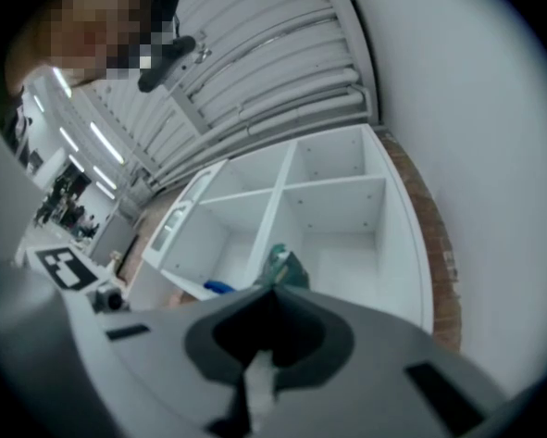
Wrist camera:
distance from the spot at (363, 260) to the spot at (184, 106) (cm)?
209.8 centimeters.
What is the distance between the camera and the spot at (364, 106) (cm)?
74.0 centimeters.
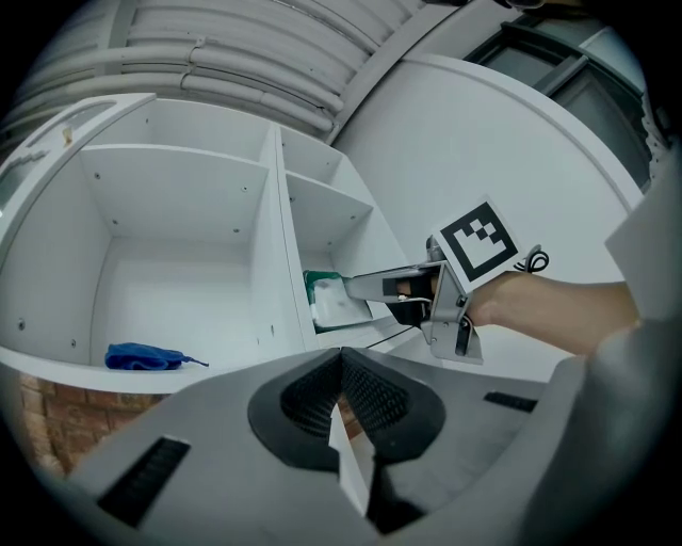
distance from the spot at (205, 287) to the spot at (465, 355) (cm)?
46.3 centimeters.
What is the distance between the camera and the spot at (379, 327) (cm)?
21.9 centimeters.
